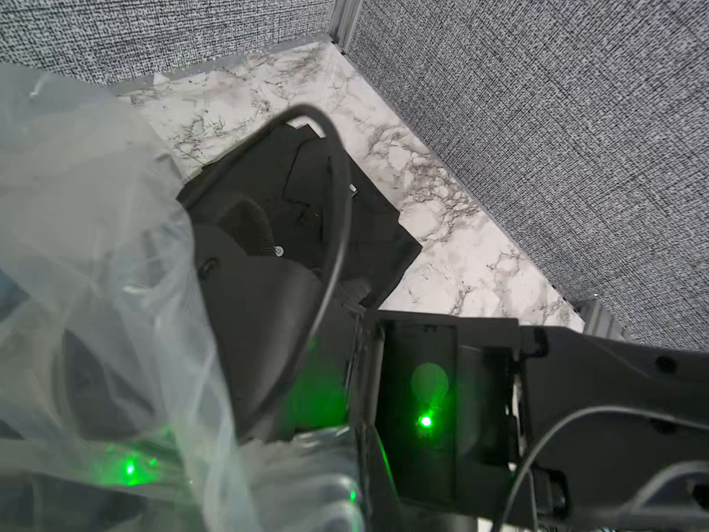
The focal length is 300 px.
From where this photo was taken, how far away is point (498, 442)? Round it. -> approximately 9 cm
For this image, is the black folded garment at (311, 208) less than 20 cm away from the camera? Yes or no? -> no
Distance of the black folded garment at (311, 208) relative to point (615, 457)? Round it. -> approximately 36 cm
Length of the straight line joining point (569, 134) and point (372, 151)? Round it. -> approximately 31 cm
Where along the depth axis is point (425, 471), counting from the camera? Round it. -> approximately 10 cm
